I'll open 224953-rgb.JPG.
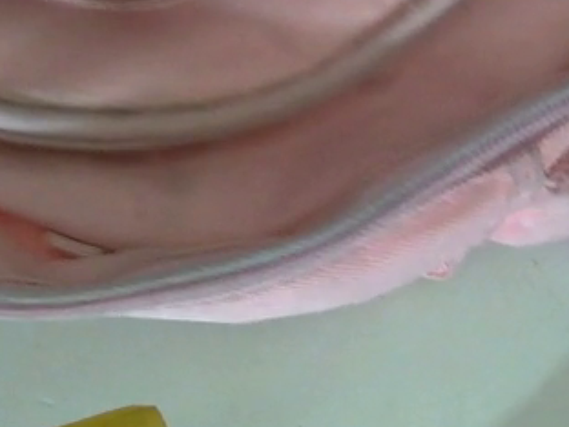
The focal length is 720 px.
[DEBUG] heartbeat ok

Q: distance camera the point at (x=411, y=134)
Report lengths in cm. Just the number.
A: 14.2
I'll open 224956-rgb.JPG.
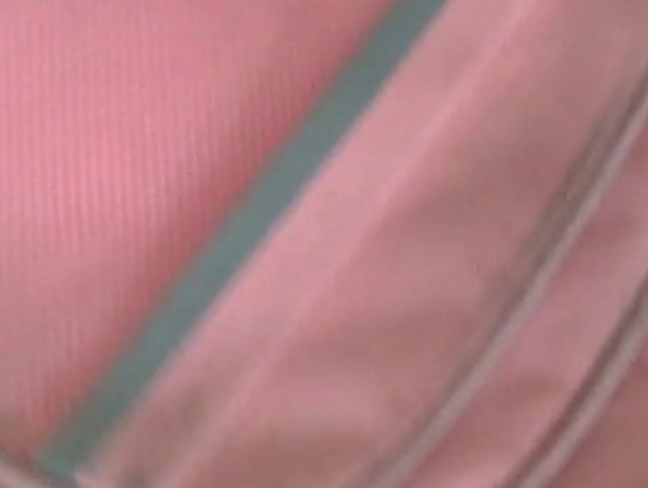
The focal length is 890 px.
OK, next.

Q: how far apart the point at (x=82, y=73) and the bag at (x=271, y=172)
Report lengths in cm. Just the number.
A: 4.7
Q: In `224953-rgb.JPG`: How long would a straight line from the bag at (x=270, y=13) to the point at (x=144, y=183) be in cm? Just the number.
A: 3.7
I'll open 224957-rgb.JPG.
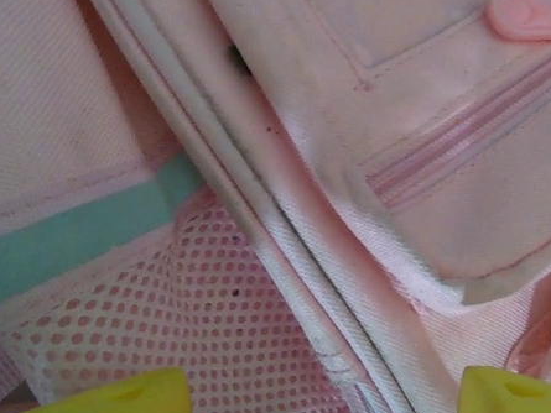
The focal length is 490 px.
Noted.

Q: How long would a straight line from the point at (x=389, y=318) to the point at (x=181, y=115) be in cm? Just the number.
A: 6.4
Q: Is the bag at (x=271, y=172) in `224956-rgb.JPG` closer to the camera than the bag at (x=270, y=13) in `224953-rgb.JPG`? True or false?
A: False
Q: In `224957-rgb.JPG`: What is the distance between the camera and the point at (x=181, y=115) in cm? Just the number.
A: 10.6
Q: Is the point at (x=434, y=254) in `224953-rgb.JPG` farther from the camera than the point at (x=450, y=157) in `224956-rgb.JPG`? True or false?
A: False
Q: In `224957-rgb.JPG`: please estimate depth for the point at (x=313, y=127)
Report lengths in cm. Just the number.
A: 10.6
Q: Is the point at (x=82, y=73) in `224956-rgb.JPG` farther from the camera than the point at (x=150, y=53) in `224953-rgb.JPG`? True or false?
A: True
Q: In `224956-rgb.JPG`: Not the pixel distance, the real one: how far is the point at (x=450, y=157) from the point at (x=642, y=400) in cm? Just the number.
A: 7.3
